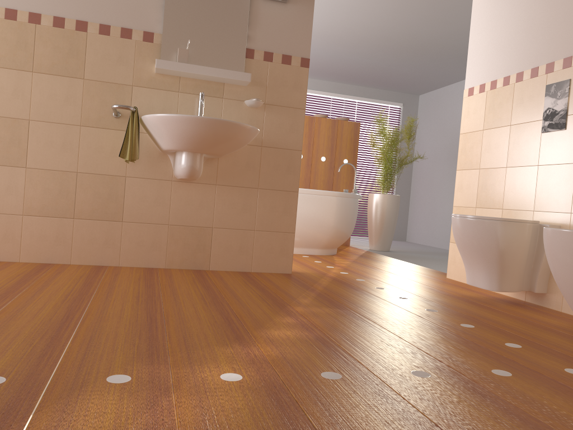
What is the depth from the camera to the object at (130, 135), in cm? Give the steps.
Opposite edges: (137, 107), (123, 158)
Physical size across the line of sight ≈ 29.5 cm
Size in the image = √((137 − 123)² + (158 − 107)²) = 53 px
Focal length ≈ 500 px
Distance from the camera = focal length × physical size ÷ size in the image = 500 × 29.5 ÷ 53 = 278.3 cm
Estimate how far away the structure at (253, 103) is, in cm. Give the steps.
Opposite edges: (244, 103), (263, 103)
Physical size across the line of sight ≈ 11.5 cm
Size in the image = 263 − 244 = 19 px
Distance from the camera = focal length × physical size ÷ size in the image = 500 × 11.5 ÷ 19 = 302.6 cm
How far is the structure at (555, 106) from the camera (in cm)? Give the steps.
Opposite edges: (558, 81), (553, 131)
Physical size across the line of sight ≈ 28.1 cm
Size in the image = √((558 − 553)² + (131 − 81)²) = 50 px
Distance from the camera = focal length × physical size ÷ size in the image = 500 × 28.1 ÷ 50 = 281.0 cm
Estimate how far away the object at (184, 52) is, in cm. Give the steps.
Opposite edges: (189, 39), (186, 63)
Physical size across the line of sight ≈ 14.0 cm
Size in the image = √((189 − 186)² + (63 − 39)²) = 24 px
Distance from the camera = focal length × physical size ÷ size in the image = 500 × 14.0 ÷ 24 = 291.7 cm
